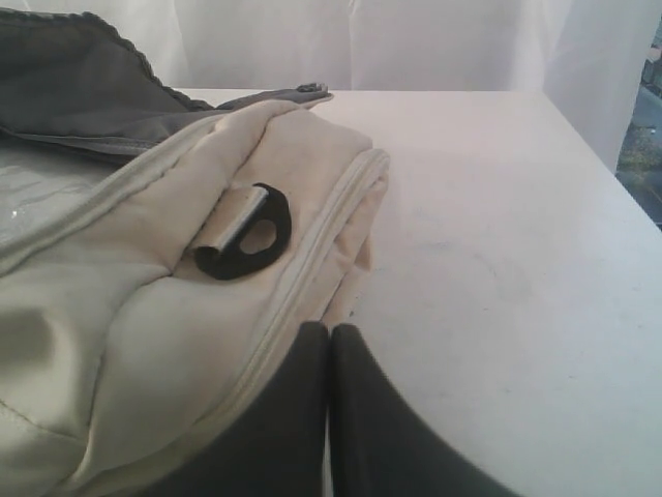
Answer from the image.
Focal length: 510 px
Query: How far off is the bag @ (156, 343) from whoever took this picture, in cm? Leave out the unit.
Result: 16.1
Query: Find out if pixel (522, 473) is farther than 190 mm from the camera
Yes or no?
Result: yes
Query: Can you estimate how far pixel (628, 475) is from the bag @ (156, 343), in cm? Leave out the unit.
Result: 24.1
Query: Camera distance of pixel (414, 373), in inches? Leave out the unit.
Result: 12.2
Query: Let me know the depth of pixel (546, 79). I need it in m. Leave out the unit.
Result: 0.768
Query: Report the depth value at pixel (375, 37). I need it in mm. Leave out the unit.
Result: 736
